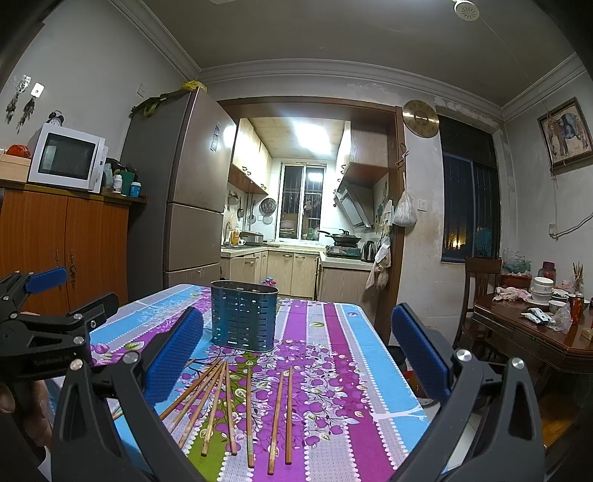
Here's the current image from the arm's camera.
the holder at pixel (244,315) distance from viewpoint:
0.4 meters
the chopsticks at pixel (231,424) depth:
0.2 meters
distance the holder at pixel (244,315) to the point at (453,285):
1.8 meters
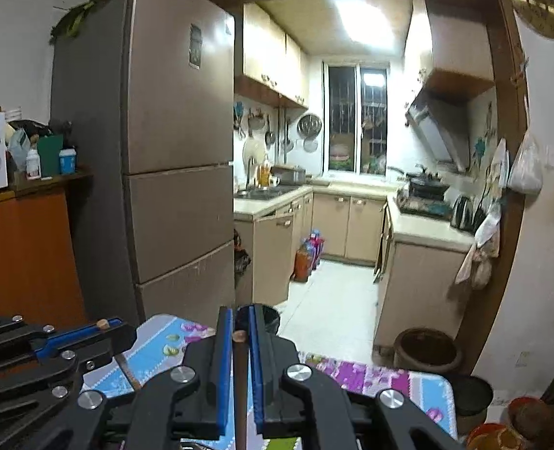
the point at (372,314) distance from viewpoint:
2.1 meters
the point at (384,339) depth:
1.6 meters
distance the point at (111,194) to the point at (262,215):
1.1 meters
